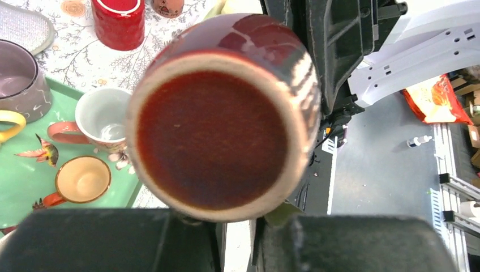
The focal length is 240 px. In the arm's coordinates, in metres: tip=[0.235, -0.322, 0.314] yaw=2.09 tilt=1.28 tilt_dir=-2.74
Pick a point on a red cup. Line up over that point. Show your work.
Red cup: pixel (119, 22)
Where the gripper would land: (174, 212)
Gap right in the image ≈ -0.134 m
Gap up in the image ≈ 0.297 m
Image right, in the arm's axes = (cos(yaw), sin(yaw)) = (cos(2.09), sin(2.09)) = (-0.496, 0.868)
Image up, in the arm's axes = (-sin(yaw), cos(yaw)) = (-0.868, -0.496)
Move = gap right × image right + gap up × image up = -0.134 × (-0.496, 0.868) + 0.297 × (-0.868, -0.496) = (-0.191, -0.264) m
New position = tip + move = (0.235, -0.322) + (-0.191, -0.264) = (0.044, -0.586) m
Length of the move = √((-0.191)² + (-0.264)²) = 0.326 m
Lined up before moving (within 0.02 m)? 0.326 ≥ 0.02, so no
